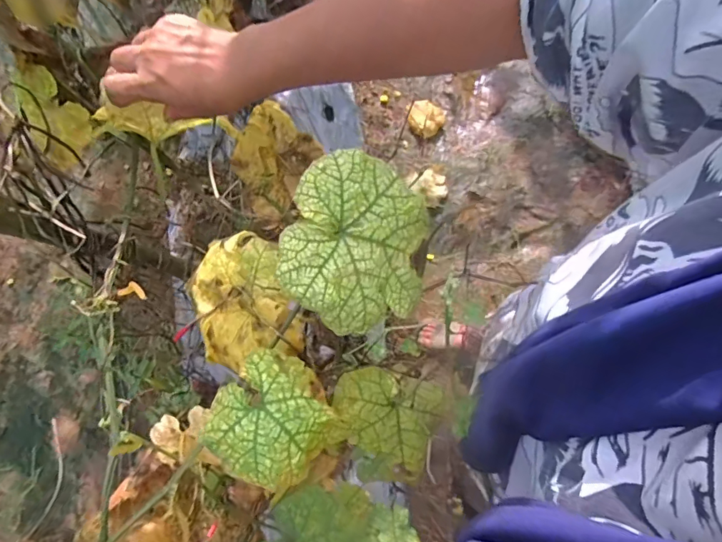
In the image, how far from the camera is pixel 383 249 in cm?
32.4

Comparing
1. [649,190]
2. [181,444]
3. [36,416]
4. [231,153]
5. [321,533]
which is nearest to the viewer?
[649,190]

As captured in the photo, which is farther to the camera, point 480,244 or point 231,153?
point 480,244

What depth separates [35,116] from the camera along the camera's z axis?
451mm

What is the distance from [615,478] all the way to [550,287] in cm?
11.4

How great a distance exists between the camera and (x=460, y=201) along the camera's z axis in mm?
1437

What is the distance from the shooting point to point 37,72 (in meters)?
0.448

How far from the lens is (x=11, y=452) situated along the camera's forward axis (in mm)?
1314

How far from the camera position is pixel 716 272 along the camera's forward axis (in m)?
0.158

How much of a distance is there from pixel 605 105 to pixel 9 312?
172.1 cm

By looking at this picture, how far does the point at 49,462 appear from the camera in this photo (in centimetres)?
131.8

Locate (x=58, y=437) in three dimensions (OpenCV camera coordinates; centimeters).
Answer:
(-89.5, 49.1, 132.1)

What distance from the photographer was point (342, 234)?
0.314 meters

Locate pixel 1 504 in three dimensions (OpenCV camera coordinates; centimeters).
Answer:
(-103.6, 67.3, 128.9)

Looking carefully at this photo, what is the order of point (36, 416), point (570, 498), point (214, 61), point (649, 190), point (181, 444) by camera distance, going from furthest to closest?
point (36, 416) → point (181, 444) → point (214, 61) → point (649, 190) → point (570, 498)

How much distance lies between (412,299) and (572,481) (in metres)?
0.154

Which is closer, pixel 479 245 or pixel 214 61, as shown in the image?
pixel 214 61

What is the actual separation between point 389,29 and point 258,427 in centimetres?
30.3

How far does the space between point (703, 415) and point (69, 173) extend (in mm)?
558

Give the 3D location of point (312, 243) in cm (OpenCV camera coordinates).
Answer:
(-3.2, -1.8, 29.6)

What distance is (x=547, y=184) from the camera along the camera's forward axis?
143.3 centimetres

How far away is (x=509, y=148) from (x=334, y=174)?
128.7 centimetres
